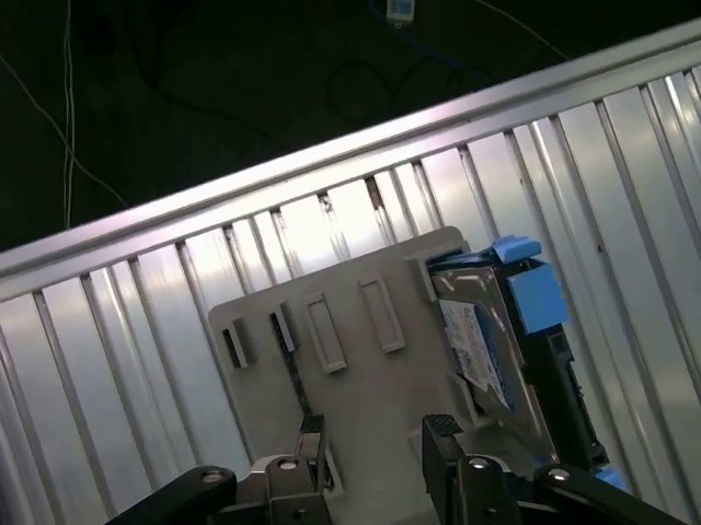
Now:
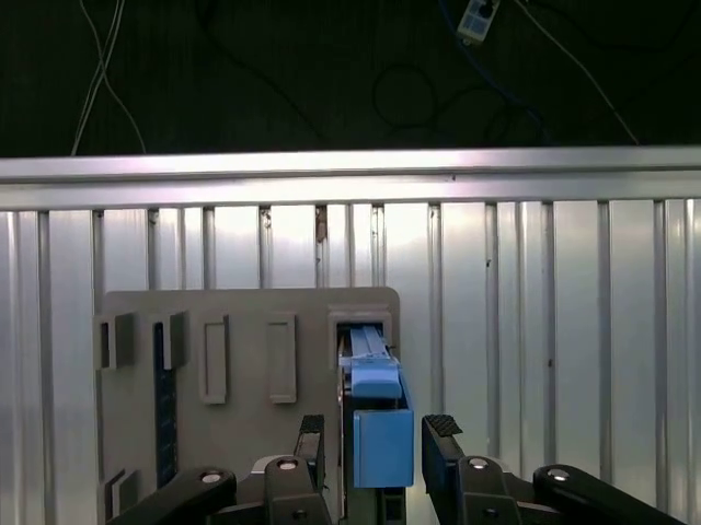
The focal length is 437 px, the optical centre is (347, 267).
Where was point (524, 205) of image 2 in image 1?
[535, 124]
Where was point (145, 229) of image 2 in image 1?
[225, 245]
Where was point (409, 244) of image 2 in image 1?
[452, 186]
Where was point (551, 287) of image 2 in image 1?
[579, 184]
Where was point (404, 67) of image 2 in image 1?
[350, 65]
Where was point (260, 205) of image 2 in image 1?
[317, 193]
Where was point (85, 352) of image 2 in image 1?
[207, 367]
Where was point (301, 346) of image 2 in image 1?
[393, 298]
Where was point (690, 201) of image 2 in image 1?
[668, 79]
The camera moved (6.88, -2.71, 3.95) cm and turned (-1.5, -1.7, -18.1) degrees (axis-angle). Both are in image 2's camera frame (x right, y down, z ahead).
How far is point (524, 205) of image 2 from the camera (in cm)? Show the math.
Match in image 1: (535, 124)
Lens distortion: small
With the camera's turn undone = (535, 124) rotated by (1.5, 1.7, 18.1) degrees = (590, 178)
Disparity in x = 590 - 524 = 66 px
Pixels from centre = 590 - 347 = 243 px
Depth = (focal length * move right - pixels from centre * move ahead) / disparity = (437 * 6.88 - 243 * 3.95) / 66 = (3006.56 - 959.85) / 66 = 2046.71 / 66 = 31.0 cm
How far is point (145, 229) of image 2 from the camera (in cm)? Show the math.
Match in image 1: (225, 245)
Lens distortion: small
With the camera's turn undone = (225, 245) rotated by (1.5, 1.7, 18.1) degrees = (253, 199)
Disparity in x = 253 - 145 = 108 px
Pixels from centre = 253 - 347 = -94 px
Depth = (focal length * move right - pixels from centre * move ahead) / disparity = (437 * 6.88 - (-94) * 3.95) / 108 = (3006.56 - (-371.3)) / 108 = 3377.86 / 108 = 31.3 cm
